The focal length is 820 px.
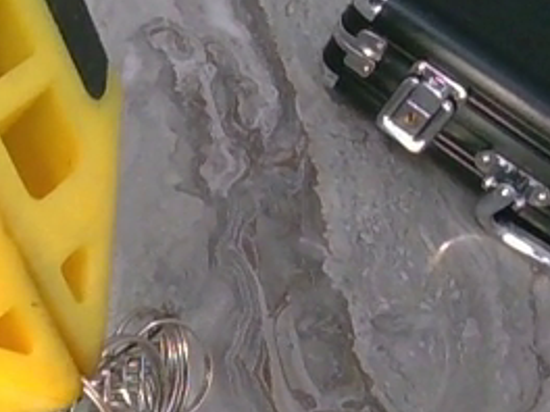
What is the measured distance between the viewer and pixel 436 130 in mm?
370

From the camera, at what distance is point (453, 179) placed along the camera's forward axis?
1.324 feet

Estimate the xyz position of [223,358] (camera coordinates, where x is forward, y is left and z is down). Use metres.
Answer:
(0.314, 0.020, 0.059)

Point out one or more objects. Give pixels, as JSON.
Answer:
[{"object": "keyring", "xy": [134, 383]}]

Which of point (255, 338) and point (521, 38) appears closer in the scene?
point (255, 338)

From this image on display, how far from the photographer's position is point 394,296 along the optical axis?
1.171ft

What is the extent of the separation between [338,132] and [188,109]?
0.240ft

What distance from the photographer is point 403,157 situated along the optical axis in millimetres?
401

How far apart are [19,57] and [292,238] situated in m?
0.269

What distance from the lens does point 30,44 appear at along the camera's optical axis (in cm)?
8.9

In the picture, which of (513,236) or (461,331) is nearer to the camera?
(461,331)

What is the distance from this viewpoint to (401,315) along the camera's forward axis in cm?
35.3

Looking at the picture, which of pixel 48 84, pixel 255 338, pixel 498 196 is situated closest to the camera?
pixel 48 84

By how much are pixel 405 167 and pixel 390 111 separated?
0.034 metres

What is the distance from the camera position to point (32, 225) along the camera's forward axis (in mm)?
87

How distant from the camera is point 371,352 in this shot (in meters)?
0.338

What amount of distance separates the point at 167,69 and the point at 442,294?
0.526 feet

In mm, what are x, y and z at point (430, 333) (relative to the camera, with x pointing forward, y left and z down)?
(352, -63, 54)
